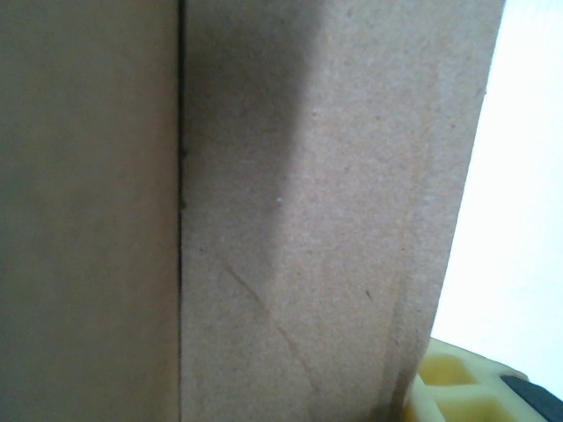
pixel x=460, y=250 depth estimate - 0.157 meters
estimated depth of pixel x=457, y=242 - 0.155 meters
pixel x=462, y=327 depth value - 0.166 meters
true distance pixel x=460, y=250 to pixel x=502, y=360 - 0.066 meters
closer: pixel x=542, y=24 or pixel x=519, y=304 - pixel x=542, y=24
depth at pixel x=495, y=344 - 0.169 meters
